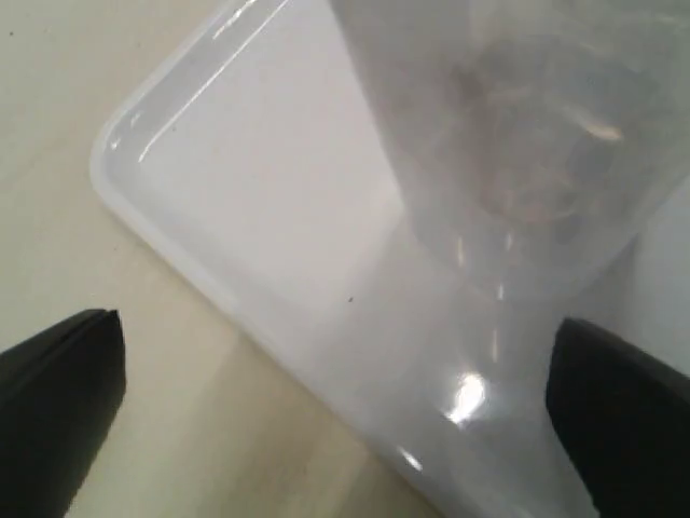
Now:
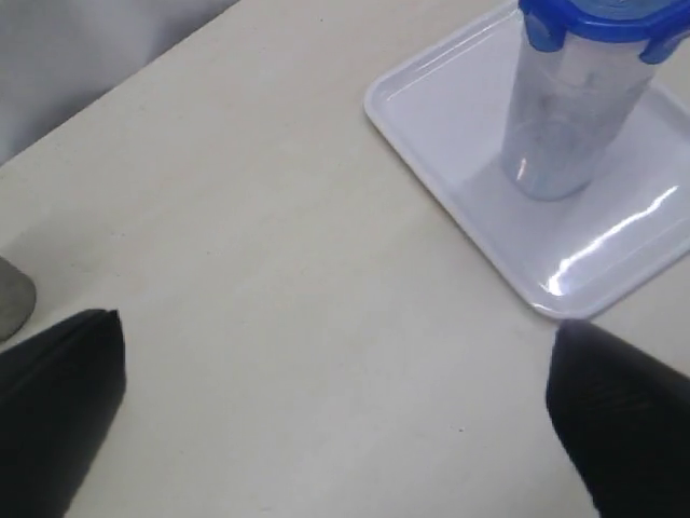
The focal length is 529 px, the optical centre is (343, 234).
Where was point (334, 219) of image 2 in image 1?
hidden
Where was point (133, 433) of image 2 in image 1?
out of view
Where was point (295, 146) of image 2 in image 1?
out of view
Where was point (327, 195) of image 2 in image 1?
hidden
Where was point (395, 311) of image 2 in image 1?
out of view
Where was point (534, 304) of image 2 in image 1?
out of view
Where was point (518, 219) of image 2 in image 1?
[504, 370]
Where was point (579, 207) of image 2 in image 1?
[651, 295]
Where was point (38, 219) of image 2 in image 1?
out of view
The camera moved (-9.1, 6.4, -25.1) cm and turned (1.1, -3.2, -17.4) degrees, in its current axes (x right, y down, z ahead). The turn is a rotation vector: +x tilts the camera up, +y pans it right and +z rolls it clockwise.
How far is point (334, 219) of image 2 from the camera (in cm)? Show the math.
Same point in image 1: hidden, so can't triangulate
Depth by eye ≈ 42.4 cm
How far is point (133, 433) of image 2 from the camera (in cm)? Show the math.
Same point in image 1: out of view, so can't triangulate
Depth by eye ≈ 37.3 cm
